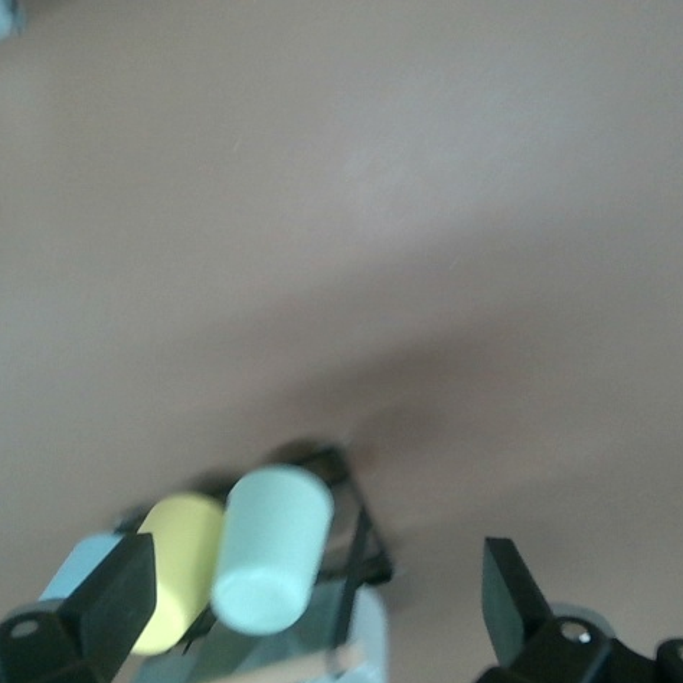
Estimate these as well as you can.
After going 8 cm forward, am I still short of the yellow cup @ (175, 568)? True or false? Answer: true
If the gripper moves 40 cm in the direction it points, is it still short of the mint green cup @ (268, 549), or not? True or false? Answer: false
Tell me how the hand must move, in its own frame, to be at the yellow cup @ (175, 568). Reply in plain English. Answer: In the end effector's own frame, reaching the yellow cup @ (175, 568) takes a move of 10.5 cm left, 10.2 cm down and 17.8 cm forward.
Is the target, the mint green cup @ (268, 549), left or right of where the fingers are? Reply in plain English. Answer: That's left.
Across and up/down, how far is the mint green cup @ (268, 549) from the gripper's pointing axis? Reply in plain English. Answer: Move the gripper 4.4 cm left and 8.3 cm down.
